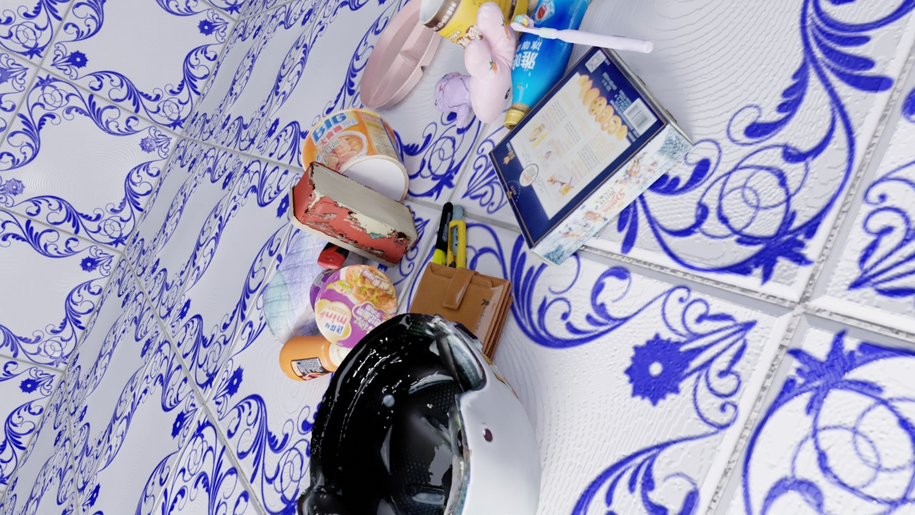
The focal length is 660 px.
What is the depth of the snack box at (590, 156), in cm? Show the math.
Opposite edges: (517, 223), (657, 100)
Physical size ~ 19.5 cm
Size in pixels = sqrt((657 - 517)**2 + (223 - 100)**2) = 186 px
Depth = focal length * physical size / size in pixels = 660 * 19.5 / 186 = 69.2 cm
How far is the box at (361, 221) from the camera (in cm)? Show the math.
Opposite edges: (292, 187), (413, 245)
Physical size ~ 18.1 cm
Size in pixels = sqrt((413 - 292)**2 + (245 - 187)**2) = 134 px
Depth = focal length * physical size / size in pixels = 660 * 18.1 / 134 = 89.1 cm
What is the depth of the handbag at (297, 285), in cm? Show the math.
Opposite edges: (297, 229), (286, 341)
Physical size ~ 17.8 cm
Size in pixels = sqrt((297 - 286)**2 + (341 - 229)**2) = 113 px
Depth = focal length * physical size / size in pixels = 660 * 17.8 / 113 = 104.0 cm
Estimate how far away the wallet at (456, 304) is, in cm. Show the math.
Opposite edges: (415, 293), (505, 322)
Physical size ~ 10.7 cm
Size in pixels = sqrt((505 - 415)**2 + (322 - 293)**2) = 95 px
Depth = focal length * physical size / size in pixels = 660 * 10.7 / 95 = 74.3 cm
